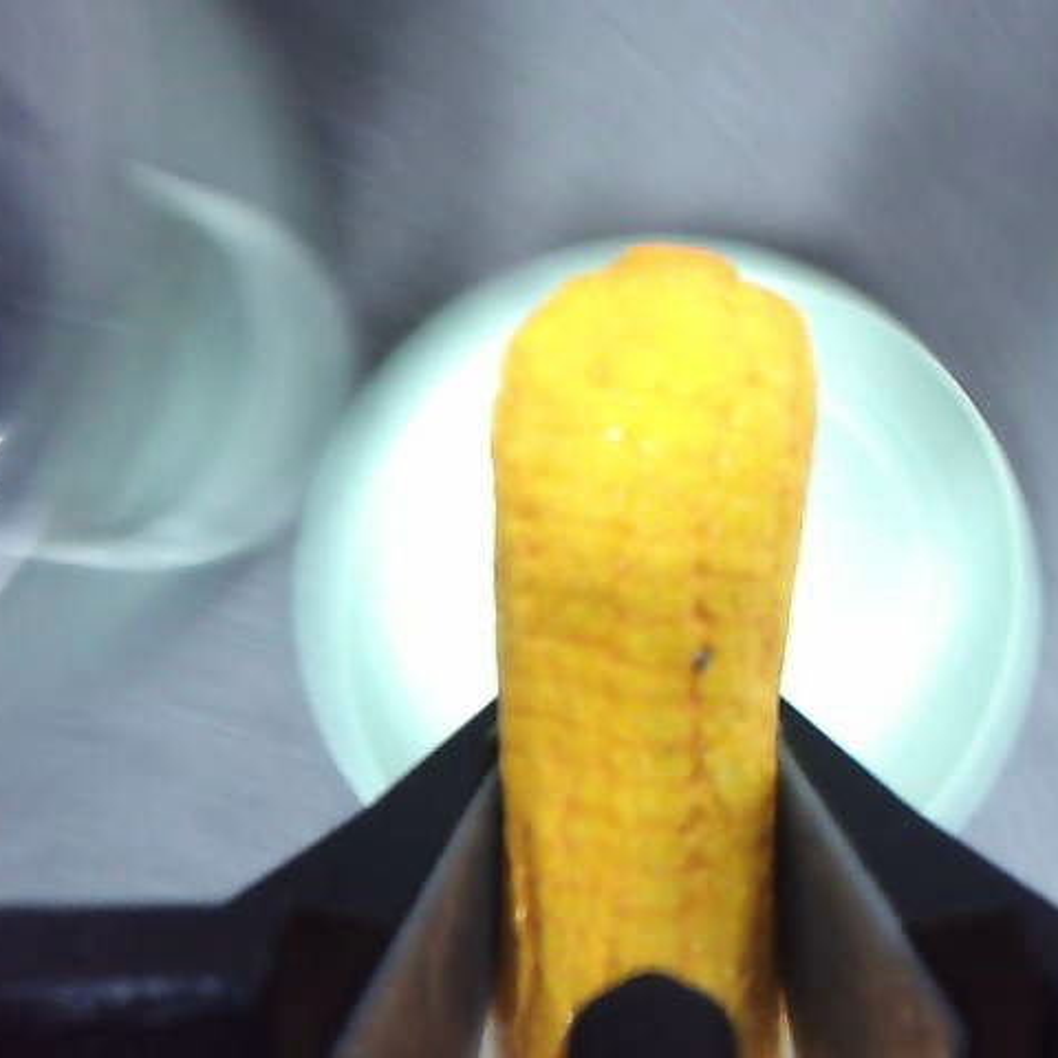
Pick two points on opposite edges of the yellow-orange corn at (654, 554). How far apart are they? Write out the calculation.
Physical size ≈ 7.2 cm
Edge pixels: (654, 245), (654, 968)
Size in the image = 968 - 245 = 723 px
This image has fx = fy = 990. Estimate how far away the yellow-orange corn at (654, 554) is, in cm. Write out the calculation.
Depth = focal length · physical size / size in the image = 990 · 7.2 / 723 = 9.9 cm
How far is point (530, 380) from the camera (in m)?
0.10
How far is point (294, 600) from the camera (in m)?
0.29
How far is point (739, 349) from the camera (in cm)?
9.5
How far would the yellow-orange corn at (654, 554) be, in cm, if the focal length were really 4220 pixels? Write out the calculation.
Depth = focal length · physical size / size in the image = 4220 · 7.2 / 723 = 42.0 cm
